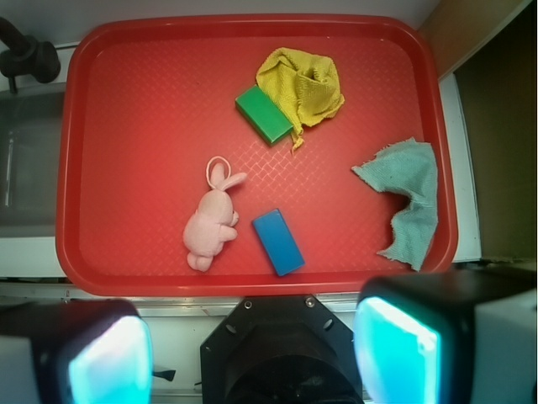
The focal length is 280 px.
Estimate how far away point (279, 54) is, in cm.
28.6
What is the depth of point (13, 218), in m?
0.281
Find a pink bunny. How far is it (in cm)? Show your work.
Pixel: (209, 226)
Endpoints: (197, 209), (236, 223)
Span in pixels = sqrt((236 - 197)**2 + (223 - 209)**2) = 41 px
Physical span ~ 4.0 cm
Distance from the camera = focal length * physical span / span in pixels = 280 * 4.0 / 41 = 27.3 cm
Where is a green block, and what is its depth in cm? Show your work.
Pixel: (265, 114)
Endpoints: (244, 92), (282, 136)
Span in pixels = sqrt((282 - 244)**2 + (136 - 92)**2) = 58 px
Physical span ~ 5.9 cm
Distance from the camera = focal length * physical span / span in pixels = 280 * 5.9 / 58 = 28.5 cm
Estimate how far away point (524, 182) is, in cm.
24.8
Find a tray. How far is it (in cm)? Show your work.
Pixel: (151, 50)
Endpoints: (61, 159), (448, 151)
Span in pixels = sqrt((448 - 61)**2 + (159 - 151)**2) = 387 px
Physical span ~ 40.0 cm
Distance from the camera = focal length * physical span / span in pixels = 280 * 40.0 / 387 = 28.9 cm
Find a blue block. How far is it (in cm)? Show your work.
Pixel: (277, 241)
Endpoints: (264, 215), (293, 271)
Span in pixels = sqrt((293 - 264)**2 + (271 - 215)**2) = 63 px
Physical span ~ 6.0 cm
Distance from the camera = focal length * physical span / span in pixels = 280 * 6.0 / 63 = 26.7 cm
